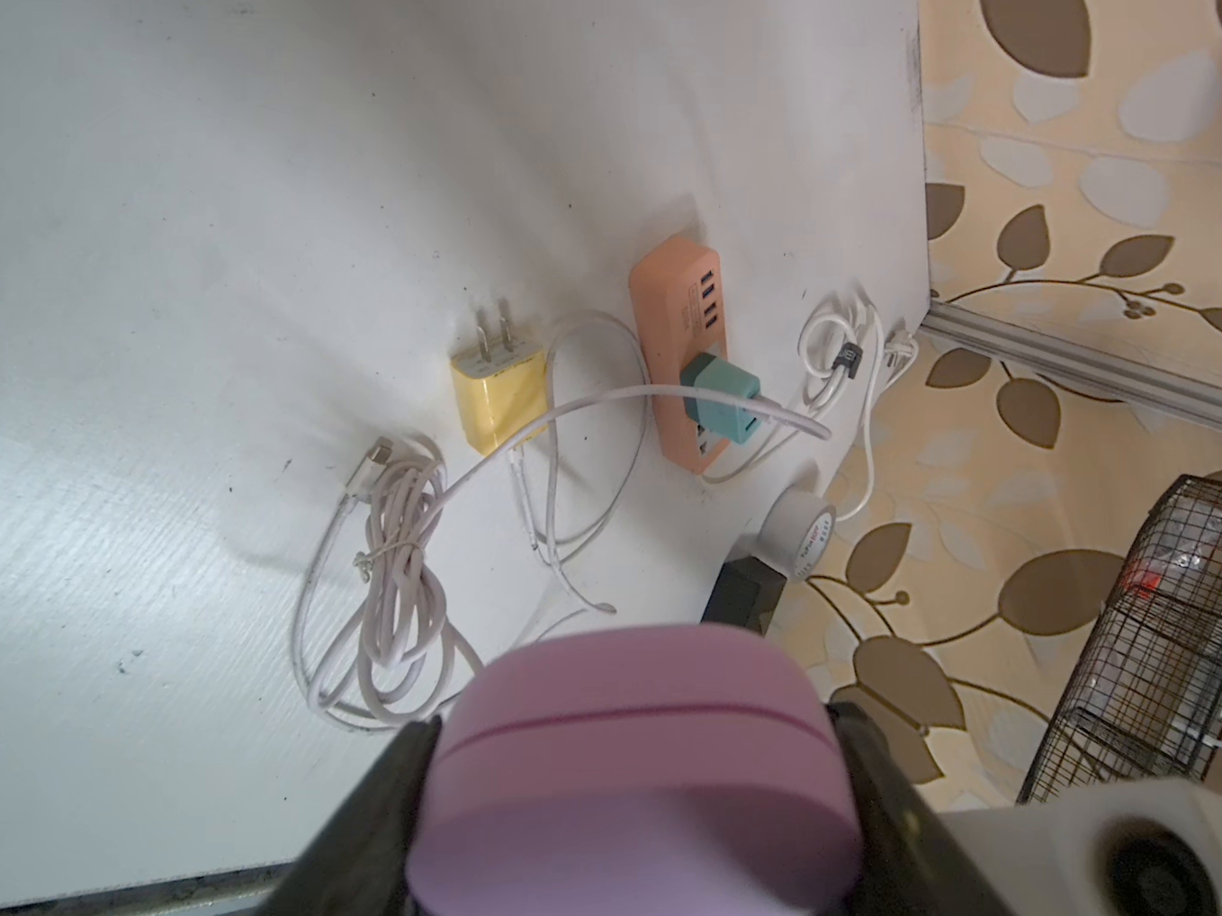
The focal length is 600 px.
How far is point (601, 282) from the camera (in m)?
0.338
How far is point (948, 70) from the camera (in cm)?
55.6
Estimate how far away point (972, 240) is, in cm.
72.5
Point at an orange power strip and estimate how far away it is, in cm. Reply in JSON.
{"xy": [677, 276], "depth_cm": 34.0}
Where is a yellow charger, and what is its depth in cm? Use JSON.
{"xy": [497, 371], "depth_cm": 27.6}
